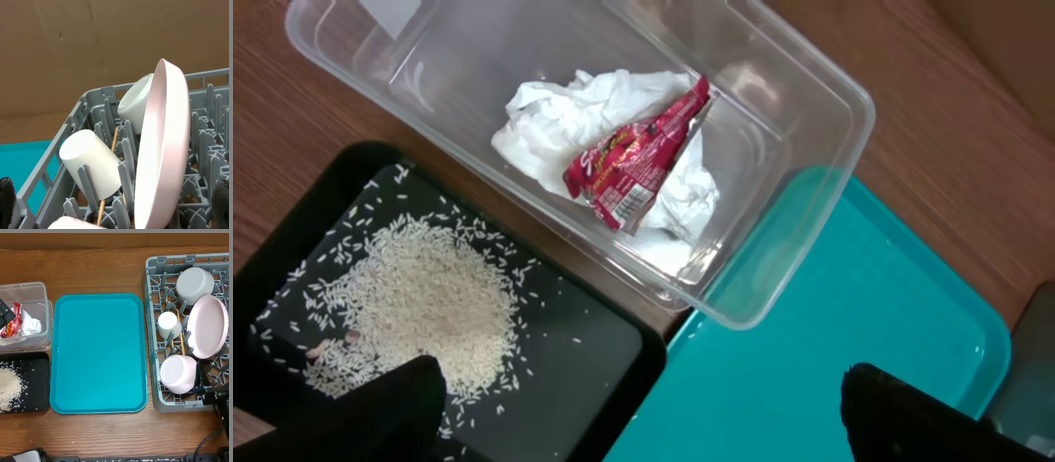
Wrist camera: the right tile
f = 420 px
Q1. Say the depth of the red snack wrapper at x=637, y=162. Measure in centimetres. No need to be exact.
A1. Approximately 31 centimetres.

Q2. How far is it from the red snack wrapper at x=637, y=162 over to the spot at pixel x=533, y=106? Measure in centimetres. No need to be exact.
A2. Approximately 9 centimetres.

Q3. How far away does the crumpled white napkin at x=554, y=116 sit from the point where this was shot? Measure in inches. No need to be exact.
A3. Approximately 12 inches.

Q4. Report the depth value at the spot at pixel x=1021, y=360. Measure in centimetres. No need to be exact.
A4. Approximately 41 centimetres.

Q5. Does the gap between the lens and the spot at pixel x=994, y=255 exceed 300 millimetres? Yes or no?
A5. Yes.

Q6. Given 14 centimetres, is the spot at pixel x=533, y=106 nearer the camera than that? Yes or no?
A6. No.

